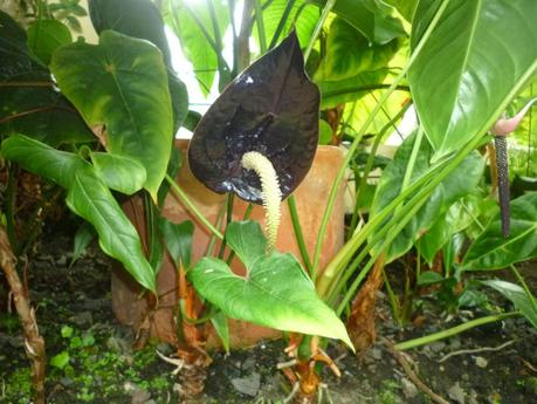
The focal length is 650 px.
The width of the plant root seen at x=476, y=350 is 0.4 centimetres.
From the lens, the plant stalk seen at x=454, y=330 is about 59.8 centimetres away.
The segment joining the plant stalk seen at x=454, y=330 and the plant root seen at x=476, y=350 has a length of 3.5 centimetres.
